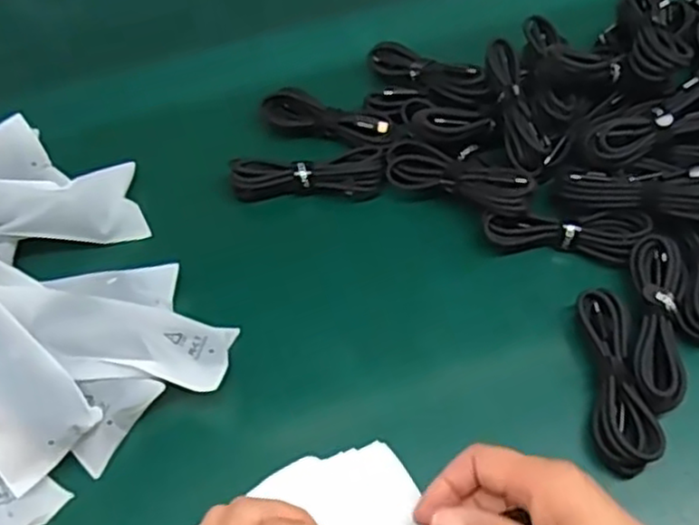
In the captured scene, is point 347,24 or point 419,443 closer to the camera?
point 419,443

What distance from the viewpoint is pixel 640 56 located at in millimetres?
496

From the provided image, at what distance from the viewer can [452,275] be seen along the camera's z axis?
47.1cm

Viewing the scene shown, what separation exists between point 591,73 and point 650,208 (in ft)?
0.34

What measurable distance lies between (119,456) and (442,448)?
0.19 metres

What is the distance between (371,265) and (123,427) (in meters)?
0.19

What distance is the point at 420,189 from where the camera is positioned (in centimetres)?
49.5

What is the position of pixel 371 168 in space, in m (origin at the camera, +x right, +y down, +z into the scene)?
(0.016, -0.068, 0.502)

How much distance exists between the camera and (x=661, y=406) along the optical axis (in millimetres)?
391

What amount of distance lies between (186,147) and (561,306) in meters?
0.30

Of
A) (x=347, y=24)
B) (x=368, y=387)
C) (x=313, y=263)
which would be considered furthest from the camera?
(x=347, y=24)

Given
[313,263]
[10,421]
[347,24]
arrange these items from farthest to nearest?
[347,24] → [313,263] → [10,421]

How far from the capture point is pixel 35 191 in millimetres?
459

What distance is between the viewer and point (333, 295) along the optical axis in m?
0.47

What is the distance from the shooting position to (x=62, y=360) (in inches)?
15.81

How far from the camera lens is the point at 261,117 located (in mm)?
545

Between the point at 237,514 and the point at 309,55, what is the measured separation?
0.43 meters

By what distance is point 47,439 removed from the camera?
0.38m

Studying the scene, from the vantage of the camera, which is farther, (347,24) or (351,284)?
(347,24)

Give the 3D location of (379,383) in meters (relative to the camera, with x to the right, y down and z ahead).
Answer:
(0.019, 0.076, 0.435)

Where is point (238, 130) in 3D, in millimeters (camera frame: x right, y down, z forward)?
(-86, -102, 539)

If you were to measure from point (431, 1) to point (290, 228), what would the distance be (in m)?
0.32

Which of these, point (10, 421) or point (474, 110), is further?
point (474, 110)
